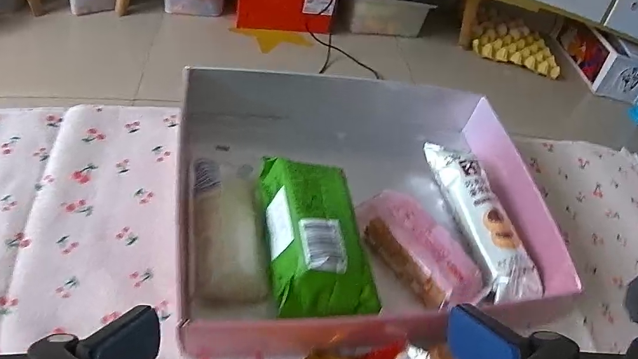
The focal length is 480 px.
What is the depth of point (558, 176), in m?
0.41
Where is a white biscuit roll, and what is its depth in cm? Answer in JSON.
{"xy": [483, 209], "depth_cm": 31.7}
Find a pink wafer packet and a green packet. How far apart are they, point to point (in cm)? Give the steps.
Pink wafer packet: at (419, 248), depth ≈ 28.3 cm
Green packet: at (314, 238), depth ≈ 24.7 cm
Gap in the image plane ≈ 6.6 cm
Depth gap = 28.3 - 24.7 = 3.6 cm
Straight-line distance = sqrt(gap in the image plane^2 + depth gap^2) = sqrt(6.6^2 + 3.6^2) = 7.5 cm
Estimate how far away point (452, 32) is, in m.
1.23
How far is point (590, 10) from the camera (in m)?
1.03
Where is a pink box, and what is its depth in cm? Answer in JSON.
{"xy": [372, 330], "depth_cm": 23.6}
